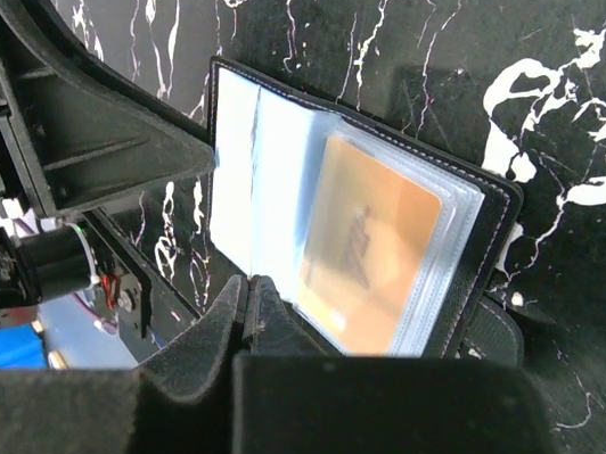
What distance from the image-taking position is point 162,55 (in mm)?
282

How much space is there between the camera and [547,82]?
141 mm

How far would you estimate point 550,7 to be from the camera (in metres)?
0.135

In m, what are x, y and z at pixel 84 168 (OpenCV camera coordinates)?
(-0.104, -0.028, 0.228)

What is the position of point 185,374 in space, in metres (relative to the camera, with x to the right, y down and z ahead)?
(-0.018, 0.022, 0.073)

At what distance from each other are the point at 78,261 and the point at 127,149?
23.5 cm

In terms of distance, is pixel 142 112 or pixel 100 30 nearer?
pixel 142 112

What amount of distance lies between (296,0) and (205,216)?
0.139 meters

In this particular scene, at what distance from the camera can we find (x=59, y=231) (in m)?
0.431

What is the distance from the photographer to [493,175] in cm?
15.6

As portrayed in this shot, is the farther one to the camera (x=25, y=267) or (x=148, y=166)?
(x=25, y=267)

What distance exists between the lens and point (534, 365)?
0.166m

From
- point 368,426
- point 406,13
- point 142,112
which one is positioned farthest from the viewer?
point 142,112

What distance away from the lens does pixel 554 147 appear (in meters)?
0.144

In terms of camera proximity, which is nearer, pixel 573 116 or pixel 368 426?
pixel 368 426

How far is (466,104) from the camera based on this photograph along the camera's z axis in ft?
0.523

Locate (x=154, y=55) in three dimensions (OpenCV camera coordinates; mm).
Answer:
(-89, -102, 289)

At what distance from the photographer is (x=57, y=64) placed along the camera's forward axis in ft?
0.653

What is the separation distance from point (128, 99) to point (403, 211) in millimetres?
135

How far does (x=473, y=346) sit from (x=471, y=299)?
0.071 ft

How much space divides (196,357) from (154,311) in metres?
0.343

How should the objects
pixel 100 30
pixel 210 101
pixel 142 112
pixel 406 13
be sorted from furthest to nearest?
pixel 100 30 > pixel 210 101 > pixel 142 112 > pixel 406 13

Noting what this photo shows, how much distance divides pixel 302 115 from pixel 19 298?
30.9 cm
